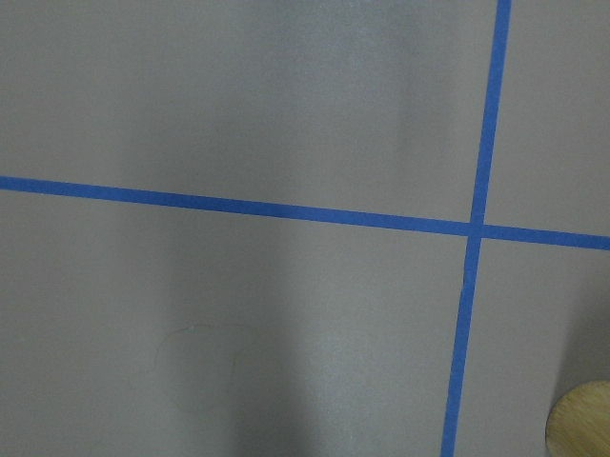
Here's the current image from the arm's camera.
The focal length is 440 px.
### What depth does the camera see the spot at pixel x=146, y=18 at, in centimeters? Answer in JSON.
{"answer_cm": 32.4}

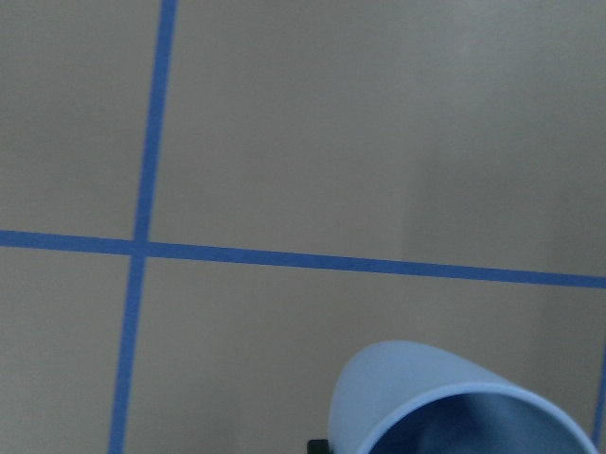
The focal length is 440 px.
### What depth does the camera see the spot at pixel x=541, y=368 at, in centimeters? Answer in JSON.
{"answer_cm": 37.1}

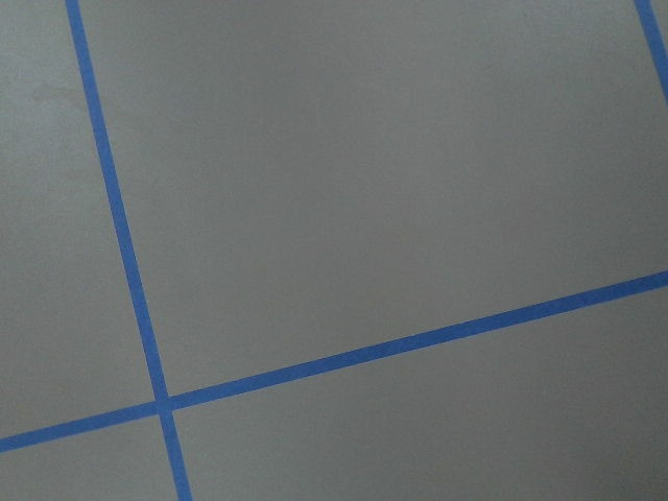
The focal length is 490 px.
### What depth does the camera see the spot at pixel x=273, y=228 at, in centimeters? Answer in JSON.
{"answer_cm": 35.2}

